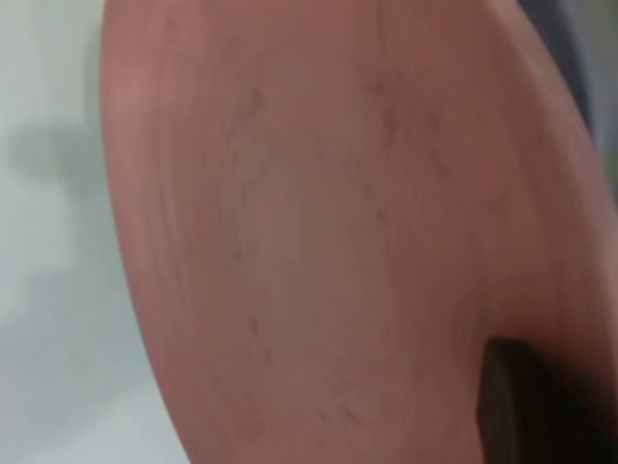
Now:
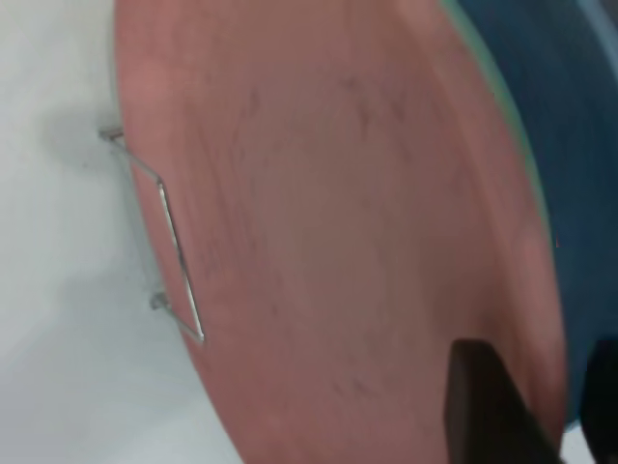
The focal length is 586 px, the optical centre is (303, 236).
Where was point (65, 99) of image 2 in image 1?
[77, 85]
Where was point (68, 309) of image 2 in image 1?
[81, 266]
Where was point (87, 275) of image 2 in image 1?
[97, 237]
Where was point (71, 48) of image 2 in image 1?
[83, 43]
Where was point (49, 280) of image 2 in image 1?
[65, 240]
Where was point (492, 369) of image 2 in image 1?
on the gripper
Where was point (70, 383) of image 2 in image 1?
[83, 330]
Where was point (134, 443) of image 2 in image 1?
[139, 383]
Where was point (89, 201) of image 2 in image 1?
[98, 173]
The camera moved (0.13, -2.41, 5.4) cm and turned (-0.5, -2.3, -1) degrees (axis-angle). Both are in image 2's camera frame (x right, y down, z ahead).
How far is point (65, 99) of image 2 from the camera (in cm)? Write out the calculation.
Match in image 1: (77, 85)
Lens distortion: small
Without the rotation = (77, 85) rotated by (0.5, 2.3, 1) degrees = (106, 78)
Shift in x = 106 - 65 = 41 px
Pixels from centre = 106 - 303 = -197 px
Depth = (focal length * move right - pixels from centre * move ahead) / shift = (586 * 0.13 - (-197) * 5.4) / 41 = (76.18 - (-1063.8)) / 41 = 1139.98 / 41 = 27.8 cm
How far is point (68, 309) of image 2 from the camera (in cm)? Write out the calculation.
Match in image 1: (81, 266)
Lens distortion: small
Without the rotation = (81, 266) rotated by (0.5, 2.3, 1) degrees = (107, 257)
Shift in y = 257 - 309 = -52 px
Pixels from centre = 257 - 236 = 21 px
Depth = (focal length * move down - pixels from centre * move ahead) / shift = (586 * (-2.41) - 21 * 5.4) / (-52) = (-1412.26 - 113.4) / (-52) = -1525.66 / (-52) = 29.3 cm
